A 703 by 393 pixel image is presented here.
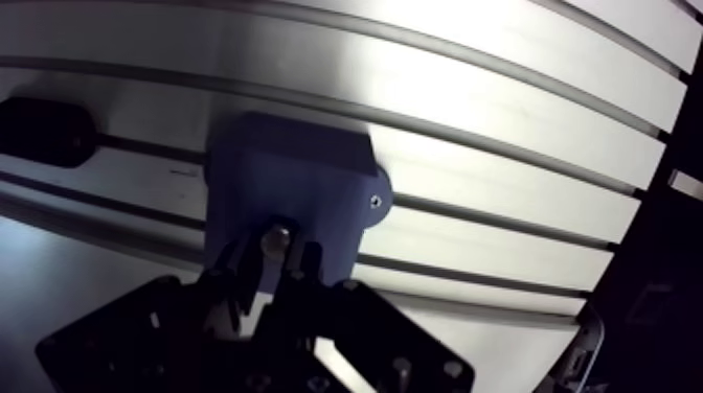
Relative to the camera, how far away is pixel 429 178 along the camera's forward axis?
24.9cm

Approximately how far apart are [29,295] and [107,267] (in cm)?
12.9

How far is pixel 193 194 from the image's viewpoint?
0.256m

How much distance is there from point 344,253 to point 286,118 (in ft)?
0.301

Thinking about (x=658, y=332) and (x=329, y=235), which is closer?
(x=329, y=235)

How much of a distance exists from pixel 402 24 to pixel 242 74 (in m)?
0.096

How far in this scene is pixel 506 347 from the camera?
12.11 inches

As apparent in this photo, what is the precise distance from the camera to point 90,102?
8.82 inches

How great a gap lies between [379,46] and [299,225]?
0.110 meters

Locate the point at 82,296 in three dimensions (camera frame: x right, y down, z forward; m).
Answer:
(-0.232, 0.078, 0.288)

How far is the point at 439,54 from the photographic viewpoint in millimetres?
215

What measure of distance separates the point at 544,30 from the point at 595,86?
0.176 feet

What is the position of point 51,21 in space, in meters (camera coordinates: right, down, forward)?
(-0.200, -0.126, 0.194)

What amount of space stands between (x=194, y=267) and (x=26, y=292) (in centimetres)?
20.6

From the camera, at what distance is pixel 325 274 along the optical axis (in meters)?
0.193

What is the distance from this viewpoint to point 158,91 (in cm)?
22.3

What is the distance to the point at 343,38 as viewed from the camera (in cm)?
21.0

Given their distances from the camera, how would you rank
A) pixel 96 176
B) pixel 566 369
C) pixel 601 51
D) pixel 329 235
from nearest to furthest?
pixel 329 235, pixel 601 51, pixel 96 176, pixel 566 369

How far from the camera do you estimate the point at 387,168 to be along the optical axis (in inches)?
9.73

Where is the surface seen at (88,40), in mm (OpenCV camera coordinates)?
(-168, -109, 203)

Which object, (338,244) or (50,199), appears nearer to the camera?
(338,244)

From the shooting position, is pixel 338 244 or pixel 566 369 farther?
pixel 566 369

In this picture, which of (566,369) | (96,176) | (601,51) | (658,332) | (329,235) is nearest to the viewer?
(329,235)
